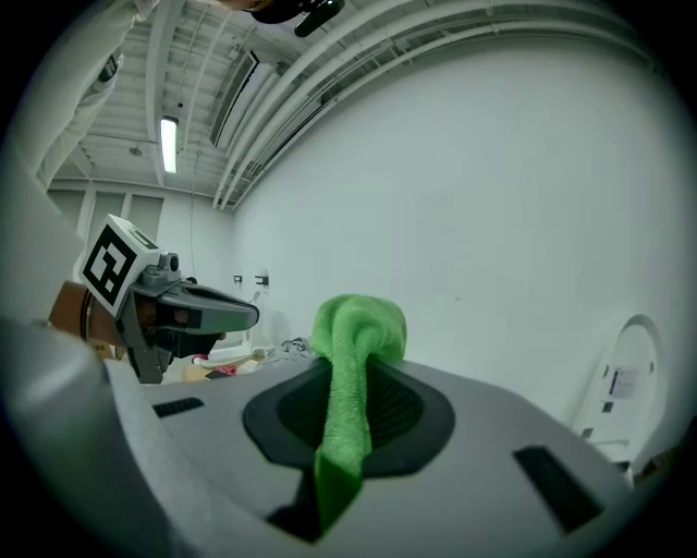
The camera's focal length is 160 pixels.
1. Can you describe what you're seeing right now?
A fuzzy green cloth is held in a grey and black gripper in a white-walled room with exposed ceiling pipes, while a second gripper with a black-and-white marker cube is held up on the left.
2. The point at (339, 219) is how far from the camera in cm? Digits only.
96.5
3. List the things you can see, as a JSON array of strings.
["green cloth", "grey and black gripper", "second handheld gripper", "black-and-white marker cube", "ceiling light", "ceiling pipes", "white wall"]
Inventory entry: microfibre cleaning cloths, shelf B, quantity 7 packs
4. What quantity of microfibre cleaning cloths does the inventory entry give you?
7 packs
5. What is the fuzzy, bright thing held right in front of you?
A green cloth
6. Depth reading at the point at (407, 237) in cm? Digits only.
68.5
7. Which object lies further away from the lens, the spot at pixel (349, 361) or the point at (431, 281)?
point at (431, 281)
